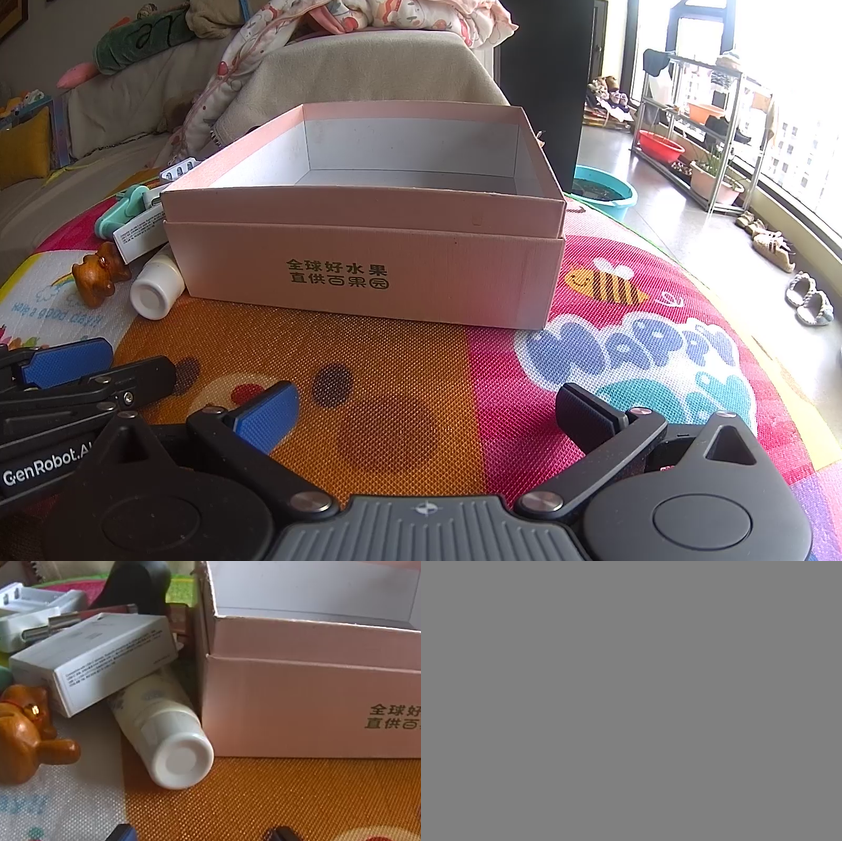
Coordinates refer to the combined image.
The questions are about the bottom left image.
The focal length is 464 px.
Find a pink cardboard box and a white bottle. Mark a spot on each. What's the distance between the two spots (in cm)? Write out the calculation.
Pink cardboard box: pixel (379, 698), depth ≈ 19.6 cm
White bottle: pixel (166, 733), depth ≈ 18.1 cm
Gap across the image ≈ 9.4 cm
Depth gap = 19.6 - 18.1 = 1.5 cm
Distance = √(gap across the image² + depth gap²) = √(9.4² + 1.5²) = 9.5 cm
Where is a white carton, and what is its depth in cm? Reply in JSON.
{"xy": [95, 661], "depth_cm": 20.6}
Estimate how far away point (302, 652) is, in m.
0.184
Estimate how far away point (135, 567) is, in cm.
31.8
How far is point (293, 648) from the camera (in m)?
0.184
